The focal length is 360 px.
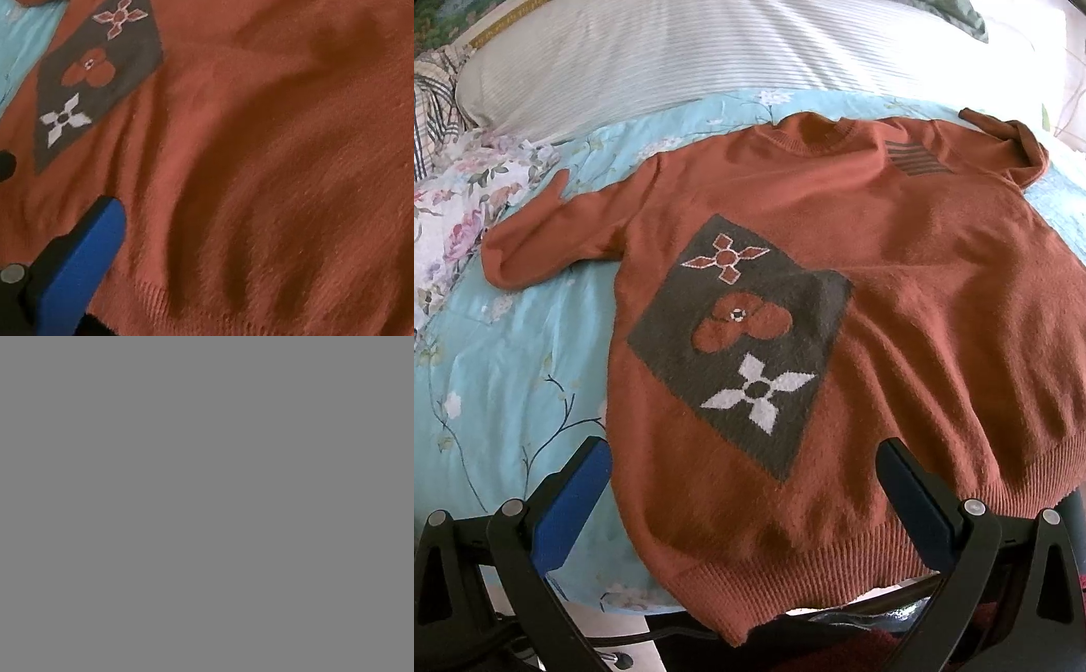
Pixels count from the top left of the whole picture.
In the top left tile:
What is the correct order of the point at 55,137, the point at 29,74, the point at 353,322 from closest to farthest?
the point at 353,322 < the point at 55,137 < the point at 29,74

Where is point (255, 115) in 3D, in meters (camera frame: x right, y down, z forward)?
(0.032, -0.034, 0.231)

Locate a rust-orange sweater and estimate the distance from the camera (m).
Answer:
(338, 84), 0.206 m

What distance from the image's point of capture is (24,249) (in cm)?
28.6

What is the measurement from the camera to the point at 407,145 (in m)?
0.168

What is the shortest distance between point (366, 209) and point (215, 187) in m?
0.093

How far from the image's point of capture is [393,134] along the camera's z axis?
0.574 feet

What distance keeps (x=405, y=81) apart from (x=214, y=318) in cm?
17.6

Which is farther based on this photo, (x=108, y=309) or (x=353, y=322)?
(x=108, y=309)

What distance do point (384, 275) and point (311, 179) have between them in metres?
0.066

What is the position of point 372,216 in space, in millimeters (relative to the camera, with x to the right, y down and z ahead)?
(80, 27, 163)

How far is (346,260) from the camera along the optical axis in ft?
0.530

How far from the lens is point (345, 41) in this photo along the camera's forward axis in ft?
0.745

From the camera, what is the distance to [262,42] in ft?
0.870

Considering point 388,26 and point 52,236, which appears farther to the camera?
point 52,236

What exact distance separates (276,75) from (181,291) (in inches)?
6.14

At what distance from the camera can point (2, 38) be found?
17.57 inches

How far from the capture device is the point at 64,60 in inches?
13.65
